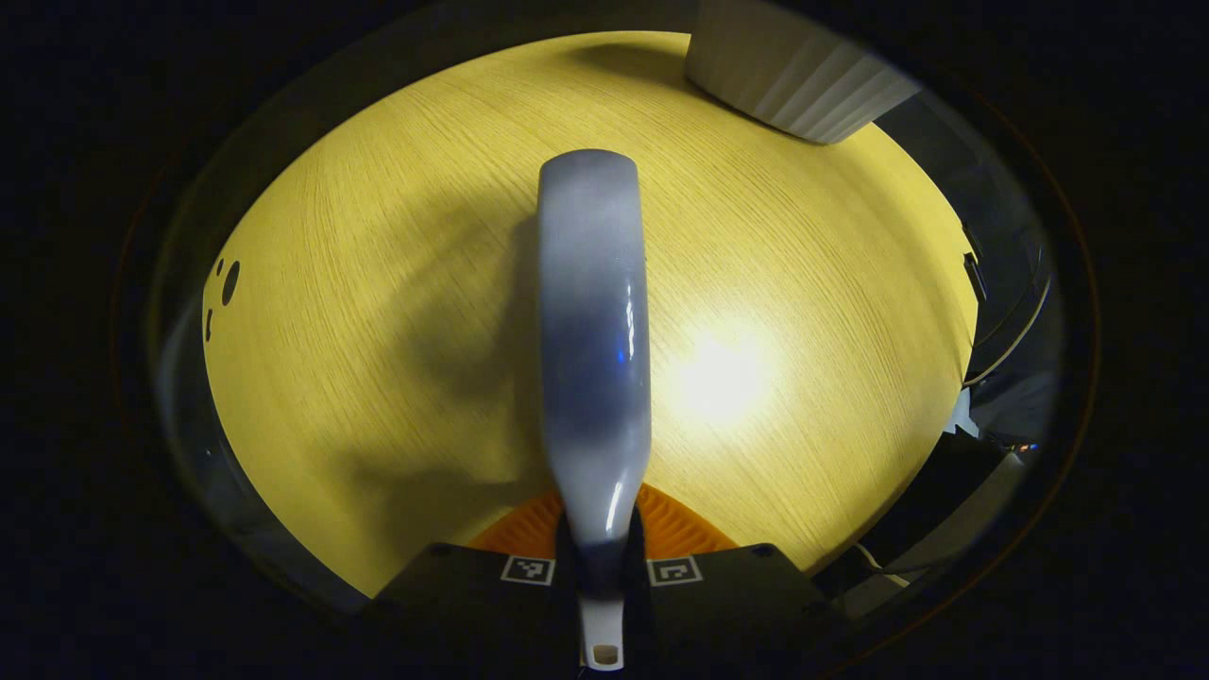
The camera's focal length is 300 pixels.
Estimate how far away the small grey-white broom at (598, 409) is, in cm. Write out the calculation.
True size ≈ 3.4 cm
Opposite edges: (542, 412), (650, 408)
Size in pixels = sqrt((650 - 542)^2 + (412 - 408)^2) = 108 px
Distance from the camera = focal length * true size / size in pixels = 300 * 3.4 / 108 = 9.4 cm
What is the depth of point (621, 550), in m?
0.080
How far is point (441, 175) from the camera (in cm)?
14.0
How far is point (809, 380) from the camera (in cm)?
15.2
